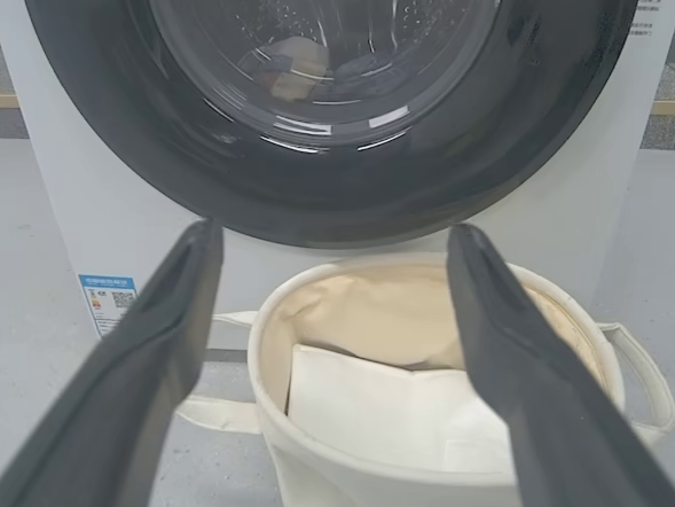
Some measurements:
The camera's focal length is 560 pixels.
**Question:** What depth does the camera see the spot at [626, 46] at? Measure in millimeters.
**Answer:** 438 millimeters

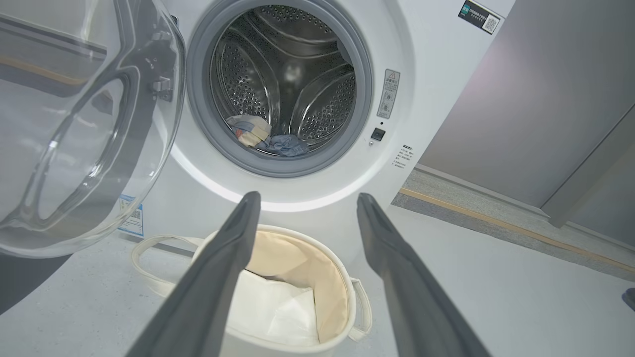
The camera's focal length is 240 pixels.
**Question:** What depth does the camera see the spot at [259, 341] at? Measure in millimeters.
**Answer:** 329 millimeters

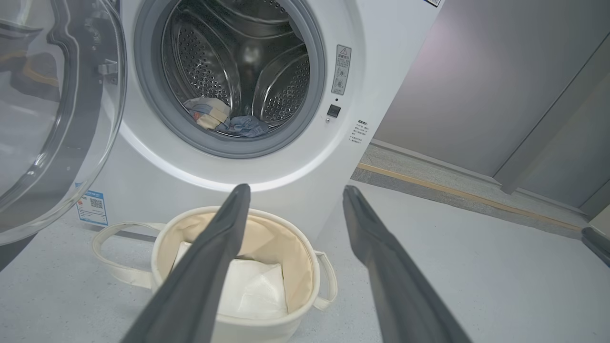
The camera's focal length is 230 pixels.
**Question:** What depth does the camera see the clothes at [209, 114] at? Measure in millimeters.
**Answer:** 521 millimeters

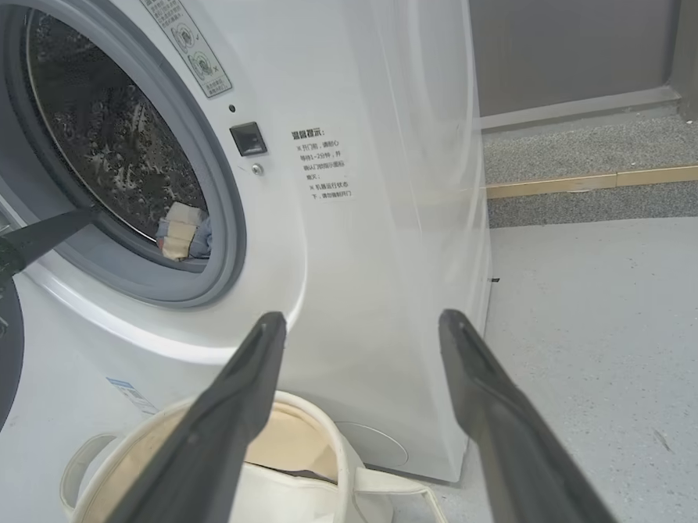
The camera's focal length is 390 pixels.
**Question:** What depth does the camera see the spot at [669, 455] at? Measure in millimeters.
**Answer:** 445 millimeters

